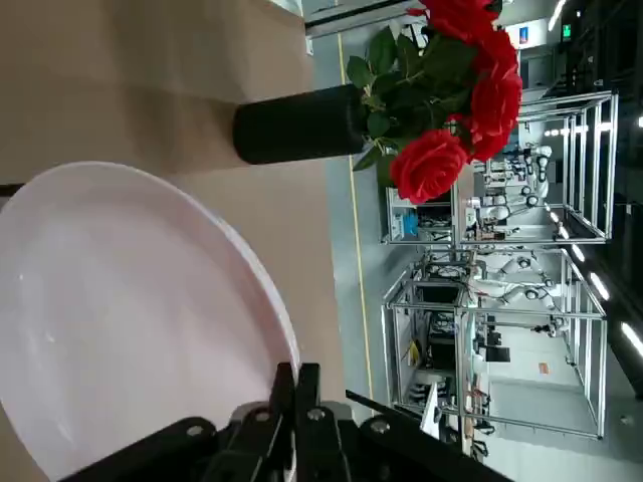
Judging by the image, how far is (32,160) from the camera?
1.092 feet

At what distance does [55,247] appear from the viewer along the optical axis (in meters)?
0.18

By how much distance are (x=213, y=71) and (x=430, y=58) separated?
29.5 cm

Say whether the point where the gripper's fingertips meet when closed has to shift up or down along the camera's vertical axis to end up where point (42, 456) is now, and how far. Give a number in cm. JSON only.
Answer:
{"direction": "down", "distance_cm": 4.7}

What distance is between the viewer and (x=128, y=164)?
420mm

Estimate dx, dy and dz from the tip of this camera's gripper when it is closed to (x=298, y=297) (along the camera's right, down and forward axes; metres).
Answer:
(-0.039, 0.055, 0.617)

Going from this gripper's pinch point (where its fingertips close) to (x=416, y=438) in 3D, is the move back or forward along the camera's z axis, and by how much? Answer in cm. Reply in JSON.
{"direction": "back", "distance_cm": 5.9}

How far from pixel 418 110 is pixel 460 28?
0.10 metres

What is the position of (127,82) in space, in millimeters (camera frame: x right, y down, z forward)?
(-212, -173, 418)

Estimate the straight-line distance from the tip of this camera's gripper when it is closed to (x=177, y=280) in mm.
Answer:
71

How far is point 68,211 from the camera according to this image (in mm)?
167

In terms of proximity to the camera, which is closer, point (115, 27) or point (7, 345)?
point (7, 345)

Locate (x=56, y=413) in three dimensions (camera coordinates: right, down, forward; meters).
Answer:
(-0.133, 0.085, 0.193)

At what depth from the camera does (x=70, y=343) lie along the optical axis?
0.639ft

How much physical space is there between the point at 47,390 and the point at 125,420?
4.0cm

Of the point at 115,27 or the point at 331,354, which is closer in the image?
the point at 115,27

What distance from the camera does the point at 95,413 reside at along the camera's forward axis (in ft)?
0.65

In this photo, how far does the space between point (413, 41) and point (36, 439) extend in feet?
1.68

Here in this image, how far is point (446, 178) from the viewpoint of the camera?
0.47 meters

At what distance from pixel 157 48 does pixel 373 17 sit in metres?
0.45

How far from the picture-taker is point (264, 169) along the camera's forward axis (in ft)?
2.17

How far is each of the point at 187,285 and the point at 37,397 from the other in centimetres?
9.9

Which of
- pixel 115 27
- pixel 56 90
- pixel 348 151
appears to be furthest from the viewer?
pixel 348 151

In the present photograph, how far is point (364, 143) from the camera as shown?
53.1cm

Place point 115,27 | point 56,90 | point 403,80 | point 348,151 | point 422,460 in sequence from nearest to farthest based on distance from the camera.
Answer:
point 422,460, point 56,90, point 115,27, point 403,80, point 348,151

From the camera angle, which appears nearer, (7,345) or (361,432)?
(361,432)

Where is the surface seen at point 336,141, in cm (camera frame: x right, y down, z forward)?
(1.8, -13.7, 52.5)
